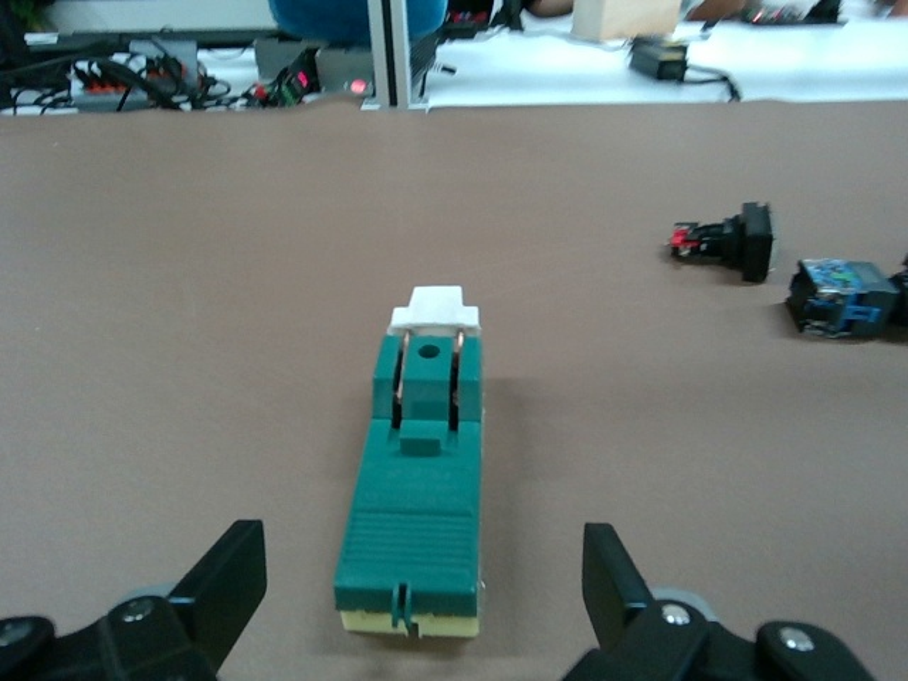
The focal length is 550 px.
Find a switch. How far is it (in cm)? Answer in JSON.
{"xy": [417, 483], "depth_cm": 18.9}
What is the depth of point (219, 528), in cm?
21.1
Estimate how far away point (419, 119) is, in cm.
62.8
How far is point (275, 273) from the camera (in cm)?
36.3
